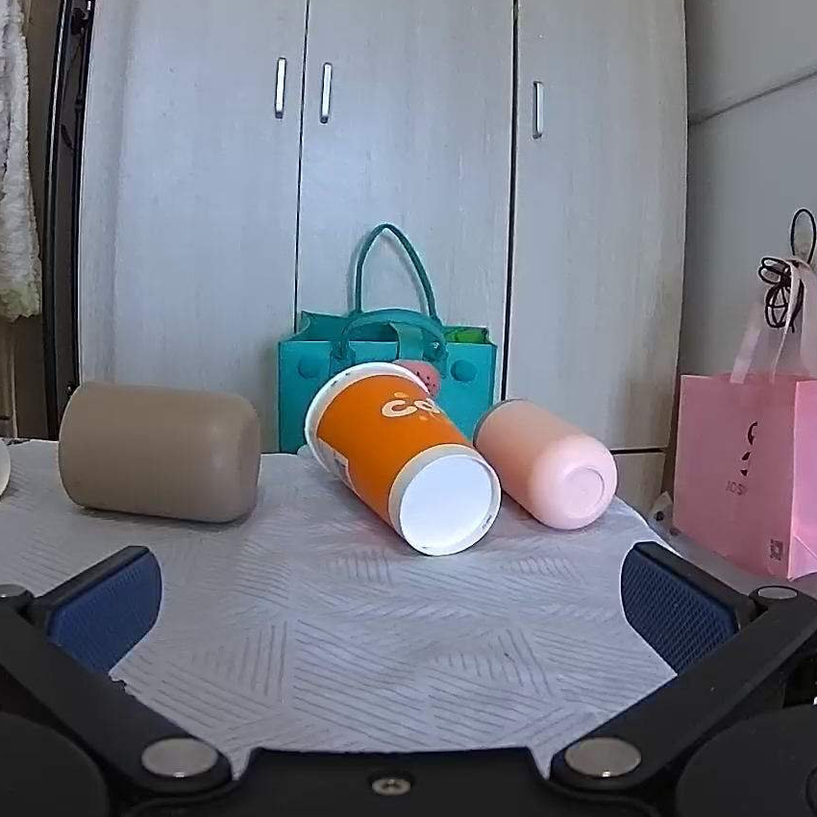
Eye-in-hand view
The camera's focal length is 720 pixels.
Looking at the orange paper cup at [377, 429], how wide is it? Roughly is fine. Say it as you would aloud. Answer: Seven centimetres
For a 10 centimetres opening, is the pink cup at [553, 467] narrow enough? Reply YES or NO. Answer: YES
Give an estimate of the distance between the orange paper cup at [377, 429] and the pink cup at [553, 467]. Roughly is fine. Say it as you would aloud. Answer: Ten centimetres
